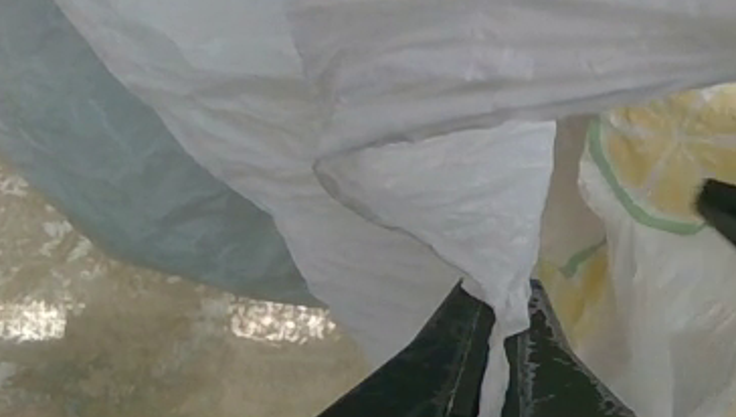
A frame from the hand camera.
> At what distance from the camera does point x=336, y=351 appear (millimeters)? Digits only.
333
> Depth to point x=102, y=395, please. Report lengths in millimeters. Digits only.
319
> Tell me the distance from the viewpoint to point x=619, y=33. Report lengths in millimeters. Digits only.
116
